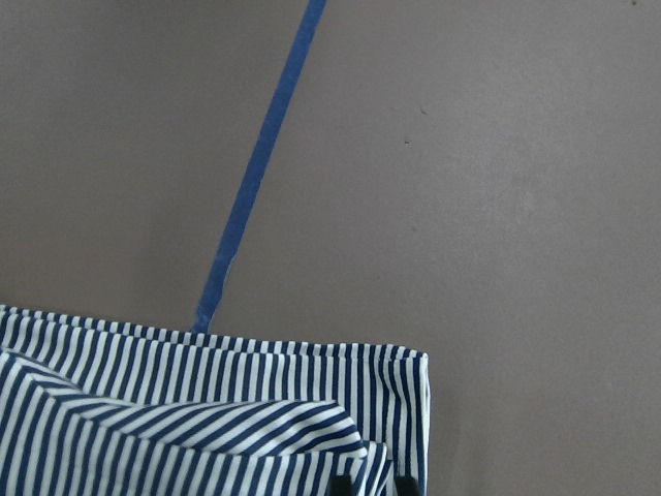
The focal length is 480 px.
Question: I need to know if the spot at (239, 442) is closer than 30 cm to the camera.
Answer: yes

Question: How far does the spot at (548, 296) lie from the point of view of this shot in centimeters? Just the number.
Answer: 24.9

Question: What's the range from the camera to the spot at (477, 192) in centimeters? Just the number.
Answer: 26.1

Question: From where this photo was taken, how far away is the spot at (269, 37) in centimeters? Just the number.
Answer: 27.9

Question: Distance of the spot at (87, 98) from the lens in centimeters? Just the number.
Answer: 26.3

